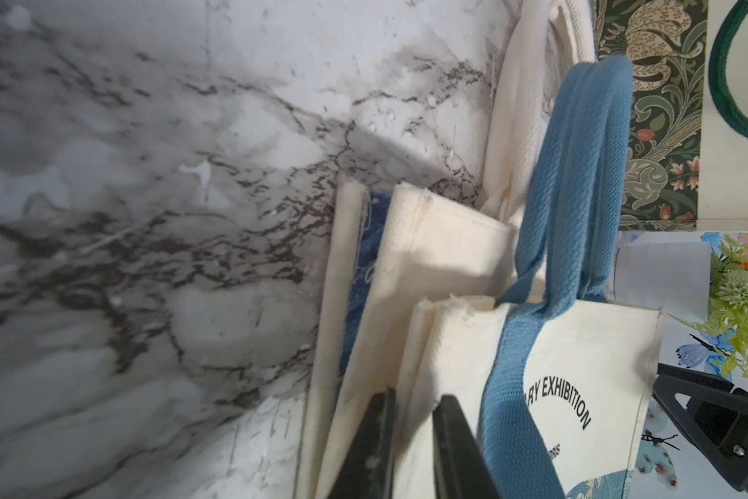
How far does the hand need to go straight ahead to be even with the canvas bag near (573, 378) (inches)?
approximately 2.8 inches
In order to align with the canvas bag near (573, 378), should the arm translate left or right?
right
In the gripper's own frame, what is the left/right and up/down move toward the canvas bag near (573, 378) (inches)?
right by 3.7 inches, down by 3.0 inches
